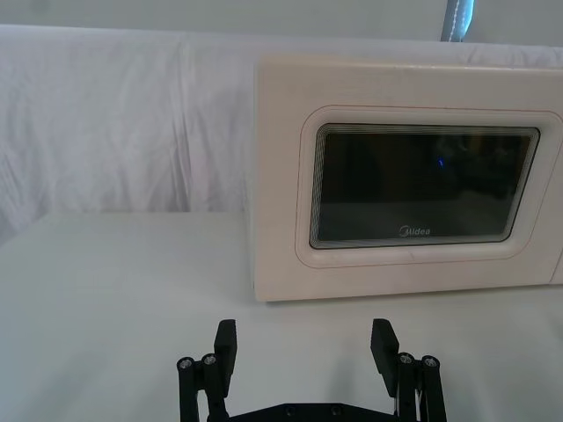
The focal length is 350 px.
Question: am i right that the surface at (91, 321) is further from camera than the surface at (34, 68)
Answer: no

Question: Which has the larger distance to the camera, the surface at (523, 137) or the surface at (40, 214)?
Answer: My answer is the surface at (40, 214).

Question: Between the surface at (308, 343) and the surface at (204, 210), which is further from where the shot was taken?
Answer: The surface at (204, 210) lies farther out.

